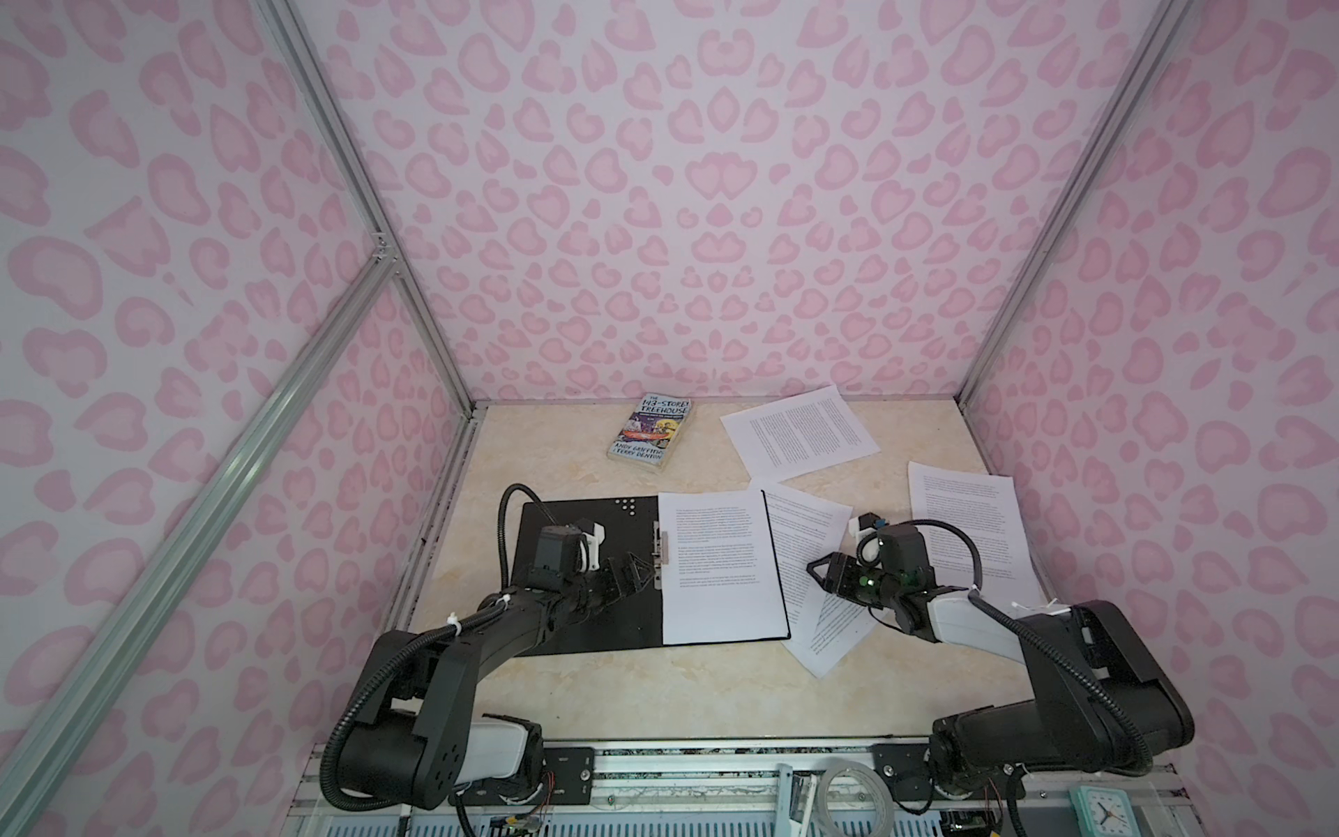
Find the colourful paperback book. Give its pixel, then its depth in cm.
(647, 435), 113.3 cm
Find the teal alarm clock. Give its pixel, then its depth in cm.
(1099, 810), 69.8 cm
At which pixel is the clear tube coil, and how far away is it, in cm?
(883, 824), 67.2 cm
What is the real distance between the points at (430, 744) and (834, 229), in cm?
96.5
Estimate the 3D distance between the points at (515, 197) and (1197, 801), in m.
1.377
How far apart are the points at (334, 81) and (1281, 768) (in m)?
1.547
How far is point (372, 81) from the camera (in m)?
0.776
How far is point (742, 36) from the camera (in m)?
0.751
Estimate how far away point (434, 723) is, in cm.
43.0
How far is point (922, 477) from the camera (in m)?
1.090
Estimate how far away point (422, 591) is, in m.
0.962
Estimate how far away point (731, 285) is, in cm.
104.6
